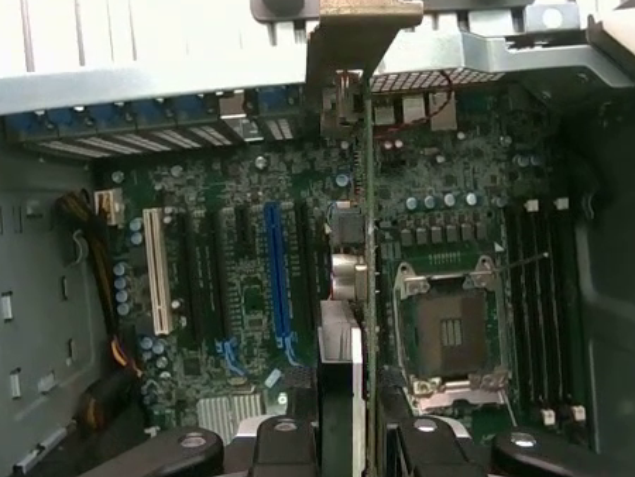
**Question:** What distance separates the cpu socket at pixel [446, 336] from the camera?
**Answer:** 38.5 centimetres

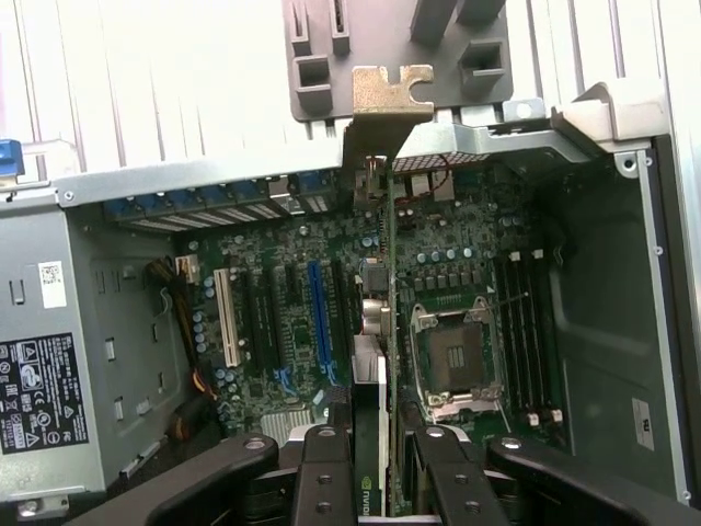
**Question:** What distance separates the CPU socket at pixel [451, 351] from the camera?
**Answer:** 38.2 centimetres

